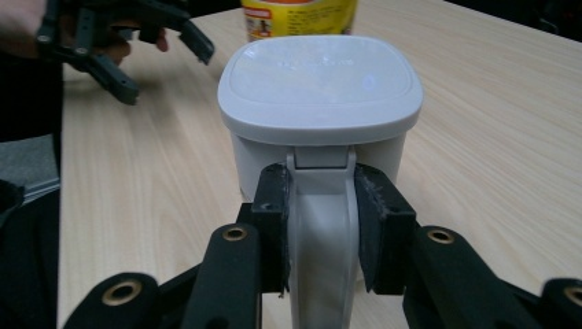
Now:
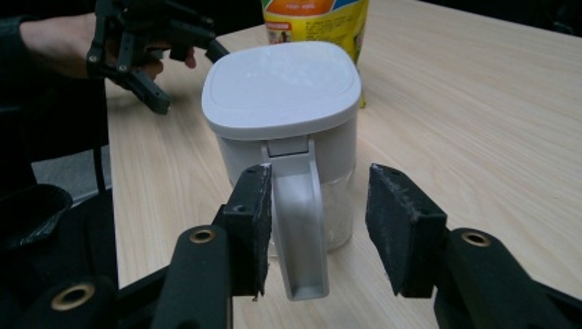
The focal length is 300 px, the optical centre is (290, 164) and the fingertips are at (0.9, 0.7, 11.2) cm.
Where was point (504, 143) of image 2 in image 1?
[496, 155]
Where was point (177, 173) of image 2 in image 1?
[140, 172]
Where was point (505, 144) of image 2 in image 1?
[498, 156]
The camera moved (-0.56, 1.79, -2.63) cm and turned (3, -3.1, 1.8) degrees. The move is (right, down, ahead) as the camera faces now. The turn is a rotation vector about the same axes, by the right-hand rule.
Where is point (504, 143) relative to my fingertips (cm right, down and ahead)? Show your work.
In image 1: (496, 155)
Lens distortion: small
Without the rotation = (496, 155) rotated by (-3, 3.1, -1.8) degrees = (520, 164)
Disparity in y = 164 - 143 = 21 px
Pixels from centre = 164 - 164 = 0 px
Depth = (focal length × move down - pixels from centre × move ahead) / disparity = (300 × 1.79 - 0 × (-2.63)) / 21 = (537 - 0) / 21 = 537 / 21 = 25.6 cm
Right of the camera ≈ 18.5 cm
Down from the camera ≈ -1.8 cm
Offset = (right, down, depth) - fingertips = (18.5, -1.8, 25.6) - (0.9, 0.7, 11.2) = (17.6, -2.5, 14.4) cm
Between the fingers? no
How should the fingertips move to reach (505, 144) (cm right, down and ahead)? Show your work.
In image 1: (498, 156)
Lens distortion: small
Without the rotation = (498, 156) rotated by (-3, 3.1, -1.8) degrees = (523, 165)
Disparity in y = 165 - 144 = 21 px
Pixels from centre = 165 - 164 = 1 px
Depth = (focal length × move down - pixels from centre × move ahead) / disparity = (300 × 1.79 - 1 × (-2.63)) / 21 = (537 - (-2.63)) / 21 = 539.63 / 21 = 25.7 cm
Right of the camera ≈ 18.7 cm
Down from the camera ≈ -1.7 cm
Offset = (right, down, depth) - fingertips = (18.7, -1.7, 25.7) - (0.9, 0.7, 11.2) = (17.8, -2.4, 14.5) cm
Between the fingers? no
